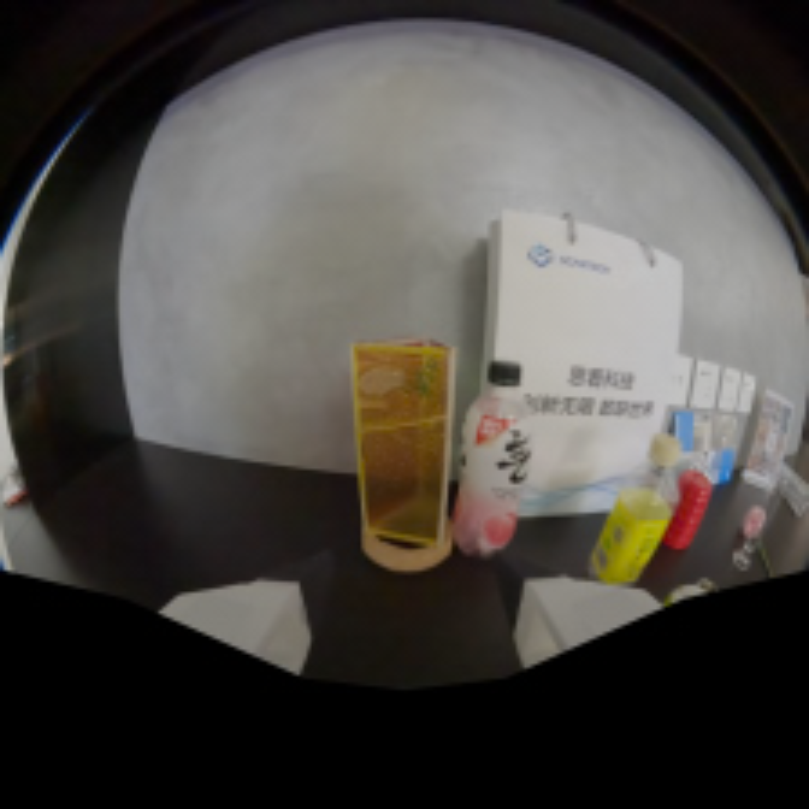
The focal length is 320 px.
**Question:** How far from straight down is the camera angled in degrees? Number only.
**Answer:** 71

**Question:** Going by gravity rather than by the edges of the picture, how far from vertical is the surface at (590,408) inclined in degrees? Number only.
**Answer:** 3

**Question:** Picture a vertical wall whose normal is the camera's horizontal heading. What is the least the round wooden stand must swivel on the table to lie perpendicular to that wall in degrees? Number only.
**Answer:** 89

